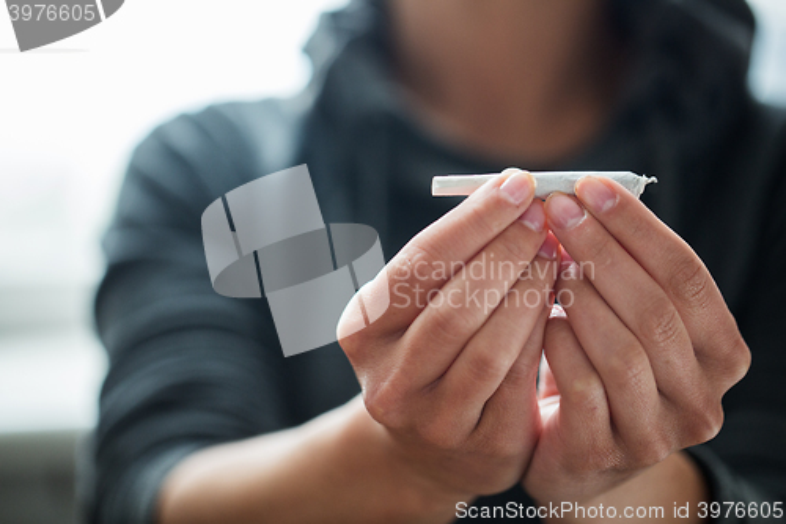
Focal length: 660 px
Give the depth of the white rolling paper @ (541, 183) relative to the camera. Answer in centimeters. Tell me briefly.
The white rolling paper @ (541, 183) is at a depth of 22.4 centimeters.
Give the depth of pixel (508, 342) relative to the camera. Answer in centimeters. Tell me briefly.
Pixel (508, 342) is at a depth of 22.3 centimeters.
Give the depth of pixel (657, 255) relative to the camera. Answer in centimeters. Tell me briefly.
Pixel (657, 255) is at a depth of 21.8 centimeters.
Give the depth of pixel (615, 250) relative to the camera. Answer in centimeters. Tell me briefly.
Pixel (615, 250) is at a depth of 22.0 centimeters.
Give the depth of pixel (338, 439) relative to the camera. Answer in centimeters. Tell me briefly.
Pixel (338, 439) is at a depth of 28.5 centimeters.
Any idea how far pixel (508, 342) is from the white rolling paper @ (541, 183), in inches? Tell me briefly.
The 3D distance between pixel (508, 342) and the white rolling paper @ (541, 183) comes to 2.2 inches.
